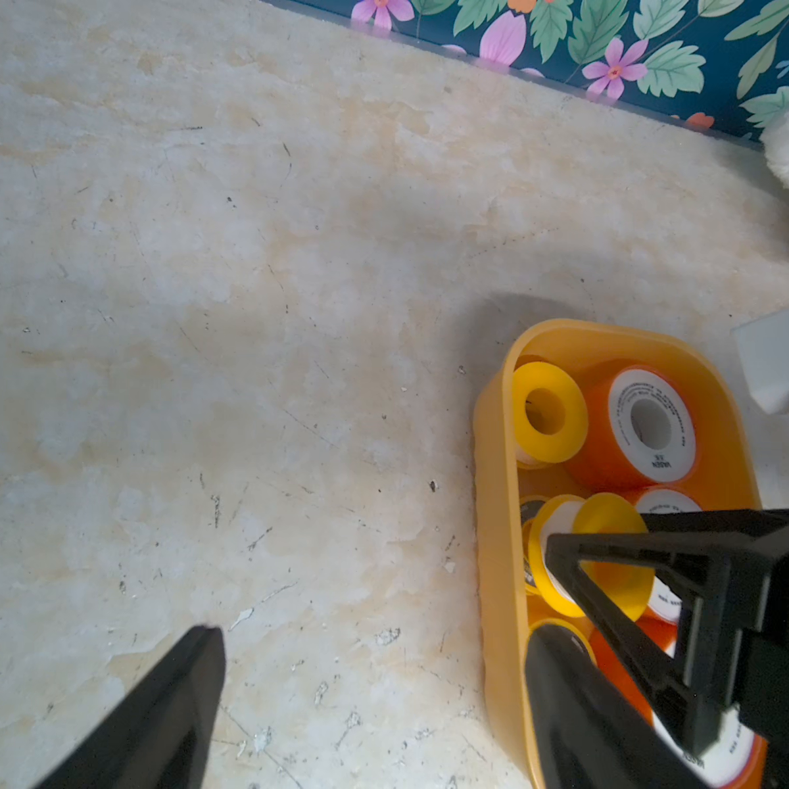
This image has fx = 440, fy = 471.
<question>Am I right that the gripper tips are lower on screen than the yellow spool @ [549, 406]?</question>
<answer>yes</answer>
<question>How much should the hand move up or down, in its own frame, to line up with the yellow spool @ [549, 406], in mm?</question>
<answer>down 41mm</answer>
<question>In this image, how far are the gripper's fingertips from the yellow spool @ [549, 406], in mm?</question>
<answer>approx 209mm</answer>
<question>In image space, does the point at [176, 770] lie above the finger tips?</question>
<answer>no</answer>
